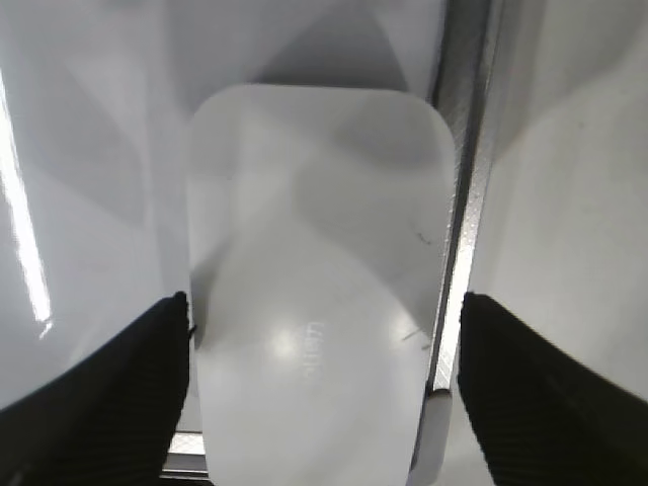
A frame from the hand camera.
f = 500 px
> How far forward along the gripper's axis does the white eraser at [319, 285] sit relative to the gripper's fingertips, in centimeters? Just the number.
0.6
